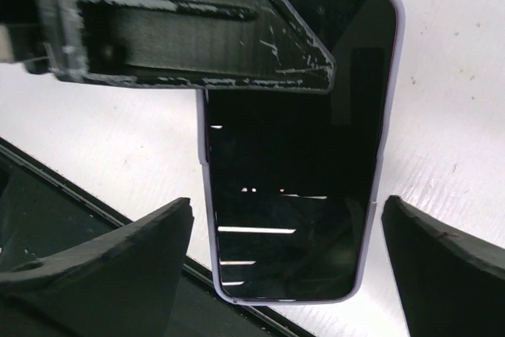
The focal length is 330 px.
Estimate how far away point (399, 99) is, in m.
0.26
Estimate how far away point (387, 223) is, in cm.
14.4
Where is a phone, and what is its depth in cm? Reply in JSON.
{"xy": [291, 145], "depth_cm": 14.2}
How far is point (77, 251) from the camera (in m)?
0.09
